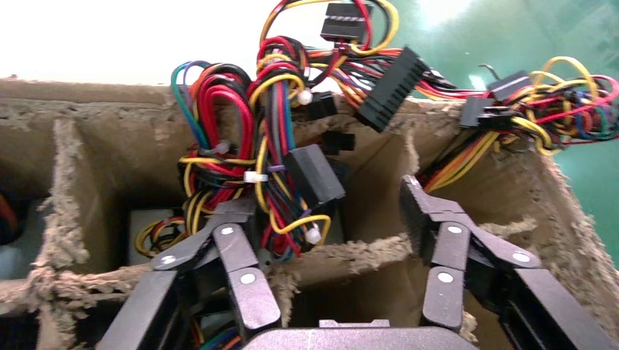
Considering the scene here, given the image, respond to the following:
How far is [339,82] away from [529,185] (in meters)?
0.15

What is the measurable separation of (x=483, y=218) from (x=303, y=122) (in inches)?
6.39

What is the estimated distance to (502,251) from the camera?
0.321ft

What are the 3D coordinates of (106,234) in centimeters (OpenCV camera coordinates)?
(-12.0, 3.3, 18.5)

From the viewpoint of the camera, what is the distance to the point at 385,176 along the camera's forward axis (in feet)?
0.70

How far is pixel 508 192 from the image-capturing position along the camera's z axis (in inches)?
8.85

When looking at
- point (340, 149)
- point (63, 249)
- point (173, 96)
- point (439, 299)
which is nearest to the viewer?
point (439, 299)

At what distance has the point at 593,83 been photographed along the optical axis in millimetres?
157

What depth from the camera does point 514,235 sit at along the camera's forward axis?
0.717 ft

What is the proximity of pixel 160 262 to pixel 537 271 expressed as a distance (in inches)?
4.31

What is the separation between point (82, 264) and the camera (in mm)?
143

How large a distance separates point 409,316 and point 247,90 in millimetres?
161

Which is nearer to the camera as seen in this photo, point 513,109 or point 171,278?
point 171,278

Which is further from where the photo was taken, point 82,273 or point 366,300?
point 366,300

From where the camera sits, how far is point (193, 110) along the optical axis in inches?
5.97

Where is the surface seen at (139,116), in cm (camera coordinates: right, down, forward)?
(-8.8, -3.2, 16.1)

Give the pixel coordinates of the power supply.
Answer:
[150,225]

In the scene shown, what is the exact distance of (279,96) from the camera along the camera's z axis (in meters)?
0.13
